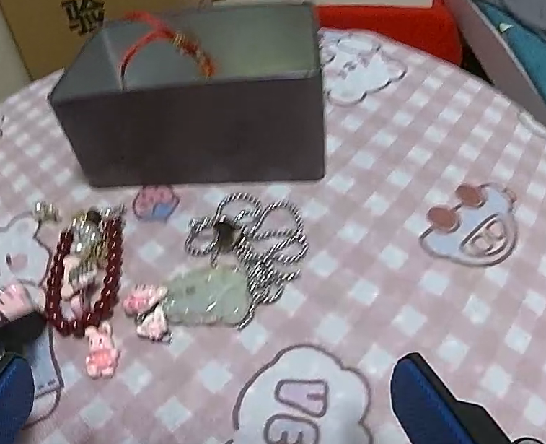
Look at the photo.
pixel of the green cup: not in the image
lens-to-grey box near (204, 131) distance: 22.0 cm
